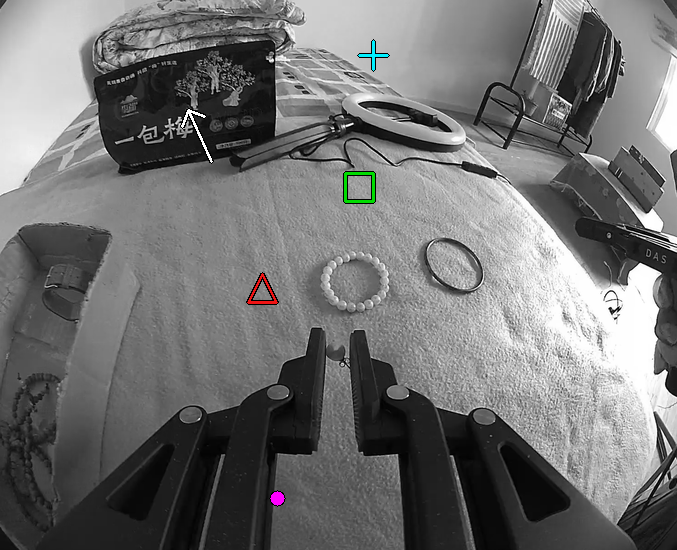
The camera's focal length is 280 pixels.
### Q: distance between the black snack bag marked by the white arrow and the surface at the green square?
0.236 m

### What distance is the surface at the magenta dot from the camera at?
0.132 m

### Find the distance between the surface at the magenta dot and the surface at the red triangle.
0.160 m

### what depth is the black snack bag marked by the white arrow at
0.264 m

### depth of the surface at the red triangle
0.224 m

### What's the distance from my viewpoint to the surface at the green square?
0.329 m

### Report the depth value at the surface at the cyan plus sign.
1.253 m

